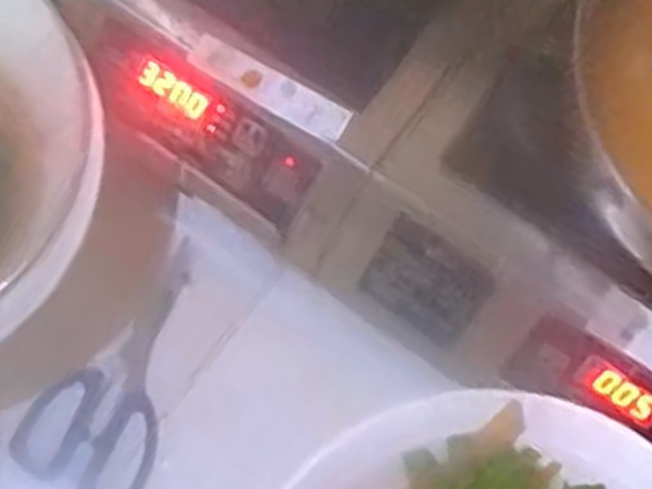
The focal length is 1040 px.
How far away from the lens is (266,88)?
0.64 m

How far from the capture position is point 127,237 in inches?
28.52

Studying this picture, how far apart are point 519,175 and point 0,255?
31.7cm

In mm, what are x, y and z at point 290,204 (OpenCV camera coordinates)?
(-23, -25, 659)

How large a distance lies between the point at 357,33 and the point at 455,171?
155 mm

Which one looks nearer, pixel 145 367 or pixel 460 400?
pixel 460 400

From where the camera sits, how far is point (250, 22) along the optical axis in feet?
2.34

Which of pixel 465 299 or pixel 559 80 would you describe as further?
pixel 465 299

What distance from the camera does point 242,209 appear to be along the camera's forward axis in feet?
2.21

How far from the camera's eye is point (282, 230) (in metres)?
0.67

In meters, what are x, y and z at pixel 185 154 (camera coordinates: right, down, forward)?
(-0.093, -0.059, 0.685)

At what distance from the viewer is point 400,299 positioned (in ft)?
2.19

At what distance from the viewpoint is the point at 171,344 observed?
2.321ft

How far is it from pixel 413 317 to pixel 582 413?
0.12 m

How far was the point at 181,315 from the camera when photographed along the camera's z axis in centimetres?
71.6

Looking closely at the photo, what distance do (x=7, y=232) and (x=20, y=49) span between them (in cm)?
11.7

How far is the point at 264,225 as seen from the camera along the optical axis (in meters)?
0.67

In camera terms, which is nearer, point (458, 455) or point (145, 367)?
point (458, 455)

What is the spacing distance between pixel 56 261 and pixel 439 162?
9.33 inches

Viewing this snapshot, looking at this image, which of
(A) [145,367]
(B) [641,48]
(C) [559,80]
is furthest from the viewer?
(A) [145,367]

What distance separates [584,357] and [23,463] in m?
0.36

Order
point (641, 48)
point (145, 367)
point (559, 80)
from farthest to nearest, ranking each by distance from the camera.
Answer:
point (145, 367)
point (641, 48)
point (559, 80)

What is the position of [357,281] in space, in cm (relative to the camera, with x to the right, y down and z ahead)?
(2.0, 2.4, 67.6)
